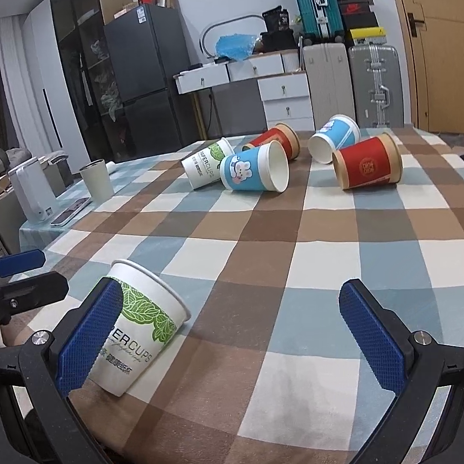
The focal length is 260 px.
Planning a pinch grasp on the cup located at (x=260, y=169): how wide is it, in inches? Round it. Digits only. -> 2
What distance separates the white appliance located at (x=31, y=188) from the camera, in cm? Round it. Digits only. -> 72
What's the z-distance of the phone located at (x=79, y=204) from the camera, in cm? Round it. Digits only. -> 81
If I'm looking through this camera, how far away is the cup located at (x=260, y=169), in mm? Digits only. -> 347
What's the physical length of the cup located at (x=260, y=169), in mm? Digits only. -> 102
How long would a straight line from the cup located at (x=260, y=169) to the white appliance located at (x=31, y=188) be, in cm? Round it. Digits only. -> 82
